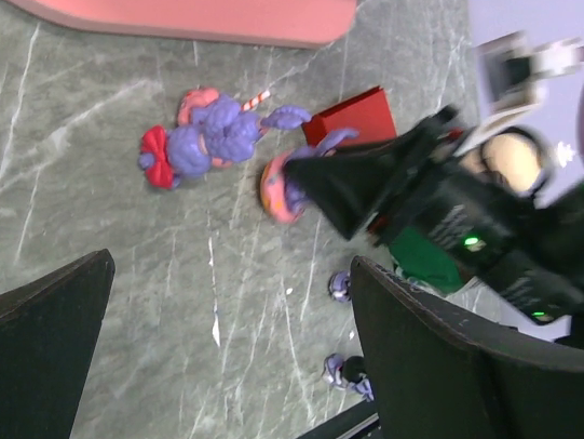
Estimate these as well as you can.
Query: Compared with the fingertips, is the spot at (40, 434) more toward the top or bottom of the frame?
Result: Bottom
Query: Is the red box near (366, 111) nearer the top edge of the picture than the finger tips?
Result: Yes
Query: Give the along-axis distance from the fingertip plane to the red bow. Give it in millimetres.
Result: Around 124 millimeters
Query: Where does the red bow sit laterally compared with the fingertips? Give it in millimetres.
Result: 56 millimeters to the left
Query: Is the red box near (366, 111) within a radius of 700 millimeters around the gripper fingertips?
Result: Yes
